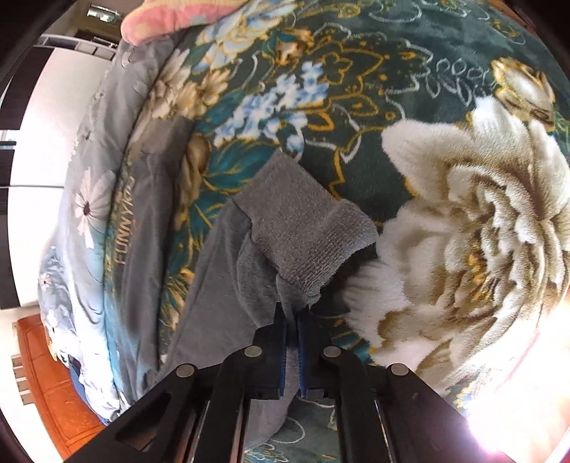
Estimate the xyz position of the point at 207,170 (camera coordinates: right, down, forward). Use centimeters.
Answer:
(-8.5, -8.4, 20.9)

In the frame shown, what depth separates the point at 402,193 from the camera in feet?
0.428

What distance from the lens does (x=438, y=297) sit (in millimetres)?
123

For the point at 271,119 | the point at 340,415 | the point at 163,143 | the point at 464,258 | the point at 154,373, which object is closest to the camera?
the point at 340,415

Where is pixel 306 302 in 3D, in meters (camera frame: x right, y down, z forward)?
(0.009, 0.028, 0.113)

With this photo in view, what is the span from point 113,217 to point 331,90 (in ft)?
1.473

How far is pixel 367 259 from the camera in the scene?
14.5 cm

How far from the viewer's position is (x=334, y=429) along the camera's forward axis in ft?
0.537

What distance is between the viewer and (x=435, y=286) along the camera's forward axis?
0.406 ft

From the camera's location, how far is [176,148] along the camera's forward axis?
21.6 centimetres

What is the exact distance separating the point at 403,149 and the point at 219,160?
0.170 metres

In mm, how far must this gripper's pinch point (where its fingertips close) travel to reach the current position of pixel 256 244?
55

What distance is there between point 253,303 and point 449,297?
0.145 meters

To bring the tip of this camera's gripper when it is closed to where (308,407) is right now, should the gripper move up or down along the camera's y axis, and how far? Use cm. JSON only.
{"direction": "down", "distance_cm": 11.8}

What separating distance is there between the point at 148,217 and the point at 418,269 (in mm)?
297

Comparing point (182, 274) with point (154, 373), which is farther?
point (154, 373)

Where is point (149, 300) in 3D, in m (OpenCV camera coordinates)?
(-0.203, 0.073, 0.268)

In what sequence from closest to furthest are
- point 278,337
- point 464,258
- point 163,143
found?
point 278,337, point 464,258, point 163,143

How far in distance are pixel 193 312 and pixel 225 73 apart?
0.950 feet

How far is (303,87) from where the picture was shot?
15.3 cm

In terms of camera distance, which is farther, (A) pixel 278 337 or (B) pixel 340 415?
(A) pixel 278 337

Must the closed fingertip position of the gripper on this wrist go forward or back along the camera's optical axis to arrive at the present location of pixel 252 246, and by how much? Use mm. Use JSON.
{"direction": "forward", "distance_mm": 29}

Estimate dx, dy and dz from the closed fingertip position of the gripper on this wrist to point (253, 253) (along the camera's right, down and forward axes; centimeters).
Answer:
(-2.6, -3.4, 2.6)

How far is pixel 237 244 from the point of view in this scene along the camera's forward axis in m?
0.179

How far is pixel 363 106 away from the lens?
13.3 cm

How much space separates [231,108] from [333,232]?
0.184 meters
